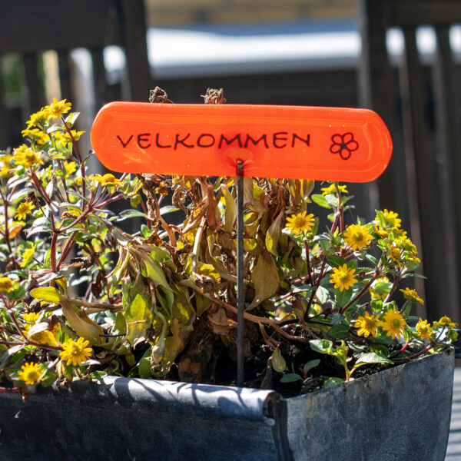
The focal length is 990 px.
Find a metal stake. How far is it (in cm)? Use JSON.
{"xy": [240, 273], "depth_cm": 61.5}
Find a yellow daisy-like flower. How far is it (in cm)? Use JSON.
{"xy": [75, 351], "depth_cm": 62.3}
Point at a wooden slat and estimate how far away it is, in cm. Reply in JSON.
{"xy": [424, 175], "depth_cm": 148.8}
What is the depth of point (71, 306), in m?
0.68
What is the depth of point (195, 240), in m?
0.68
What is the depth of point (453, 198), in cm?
152.0
